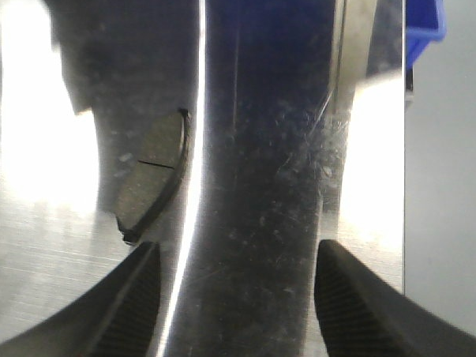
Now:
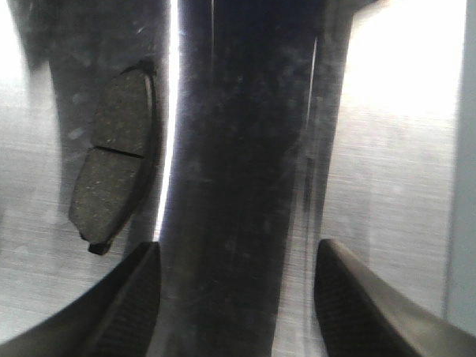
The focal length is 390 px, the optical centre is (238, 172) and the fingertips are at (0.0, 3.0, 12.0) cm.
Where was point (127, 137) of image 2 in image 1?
[164, 154]
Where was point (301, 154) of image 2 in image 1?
[290, 169]
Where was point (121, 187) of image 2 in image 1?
[155, 188]
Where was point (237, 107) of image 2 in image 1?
[244, 138]
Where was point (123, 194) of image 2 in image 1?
[156, 193]
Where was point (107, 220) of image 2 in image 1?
[142, 211]
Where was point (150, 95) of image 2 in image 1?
[183, 128]
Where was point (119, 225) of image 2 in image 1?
[149, 219]
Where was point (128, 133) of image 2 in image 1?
[165, 151]
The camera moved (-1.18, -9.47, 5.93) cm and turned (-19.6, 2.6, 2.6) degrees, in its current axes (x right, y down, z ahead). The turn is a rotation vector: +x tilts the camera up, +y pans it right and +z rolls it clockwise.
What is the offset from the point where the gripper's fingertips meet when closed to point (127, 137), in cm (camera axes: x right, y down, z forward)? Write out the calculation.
Match in image 1: (164, 154)
Lens distortion: small
With the camera's turn undone = (164, 154) rotated by (19.6, -2.6, -2.6) degrees = (135, 16)
Shift in y = 16 - 137 = -121 px
Pixels from centre = 16 - 172 = -156 px
Depth = (focal length * move down - pixels from centre * move ahead) / shift = (390 * (-9.47) - (-156) * 5.93) / (-121) = (-3693.3 - (-925.08)) / (-121) = -2768.22 / (-121) = 22.9 cm
Right of the camera = (x - centre x) * depth / focal length = (127 - 238) * 22.9 / 390 = -6.5 cm
Down from the camera = (y - centre y) * depth / focal length = (137 - 172) * 22.9 / 390 = -2.1 cm
From the fingertips = (right, down, depth) - fingertips = (-6.5, -2.1, 22.9) - (0.0, 3.0, 12.0) = (-6.5, -5.1, 10.9) cm
Between the fingers? no
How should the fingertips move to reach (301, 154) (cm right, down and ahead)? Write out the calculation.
Match in image 1: (290, 169)
Lens distortion: small
With the camera's turn undone = (290, 169) rotated by (19.6, -2.6, -2.6) degrees = (271, 28)
Shift in y = 28 - 154 = -126 px
Pixels from centre = 28 - 172 = -144 px
Depth = (focal length * move down - pixels from centre * move ahead) / shift = (390 * (-9.47) - (-144) * 5.93) / (-126) = (-3693.3 - (-853.92)) / (-126) = -2839.38 / (-126) = 22.5 cm
Right of the camera = (x - centre x) * depth / focal length = (301 - 238) * 22.5 / 390 = 3.6 cm
Down from the camera = (y - centre y) * depth / focal length = (154 - 172) * 22.5 / 390 = -1.0 cm
From the fingertips = (right, down, depth) - fingertips = (3.6, -1.0, 22.5) - (0.0, 3.0, 12.0) = (3.6, -4.0, 10.5) cm
Between the fingers? no
